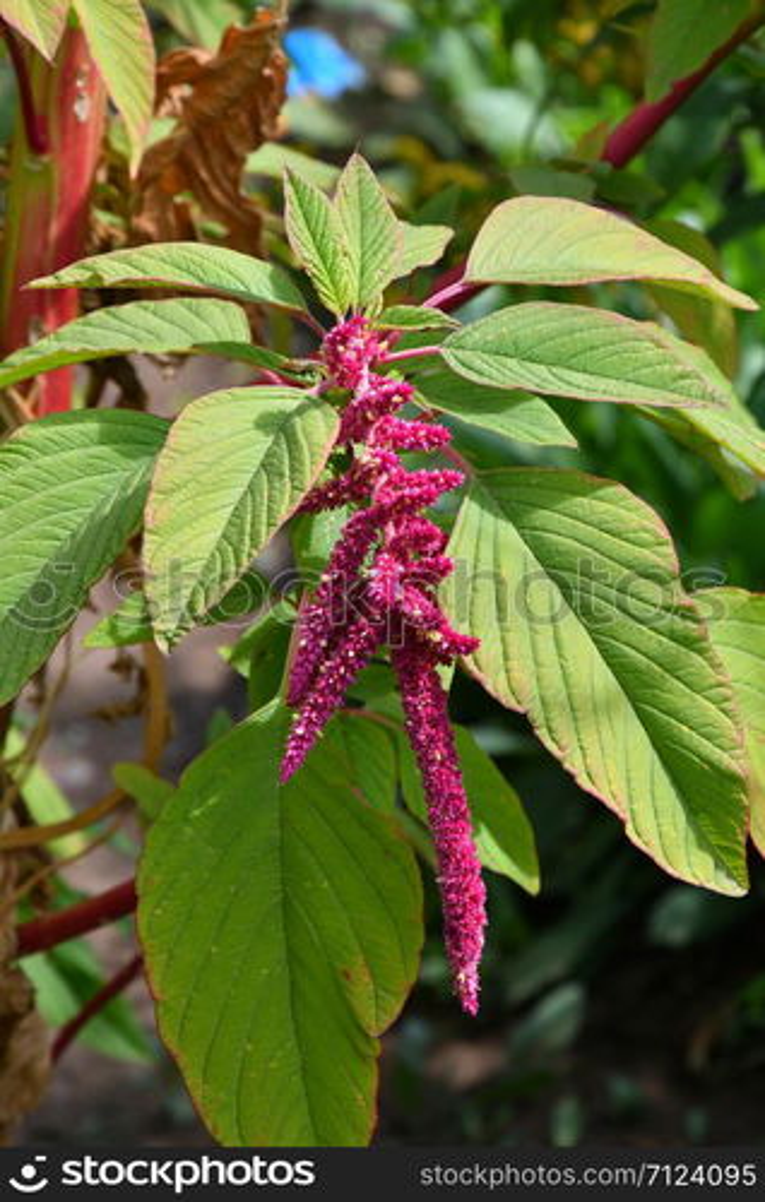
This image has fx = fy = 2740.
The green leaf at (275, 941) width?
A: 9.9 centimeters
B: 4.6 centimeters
A: 9.9 centimeters

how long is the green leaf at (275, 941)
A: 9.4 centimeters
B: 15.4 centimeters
B: 15.4 centimeters

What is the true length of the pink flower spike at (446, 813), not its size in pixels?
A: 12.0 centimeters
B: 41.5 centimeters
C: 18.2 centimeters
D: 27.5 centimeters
A: 12.0 centimeters

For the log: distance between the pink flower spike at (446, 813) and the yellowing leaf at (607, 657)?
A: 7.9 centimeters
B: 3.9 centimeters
A: 7.9 centimeters

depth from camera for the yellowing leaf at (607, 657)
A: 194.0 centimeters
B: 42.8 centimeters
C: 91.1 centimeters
C: 91.1 centimeters

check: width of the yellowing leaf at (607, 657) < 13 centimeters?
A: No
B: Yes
B: Yes

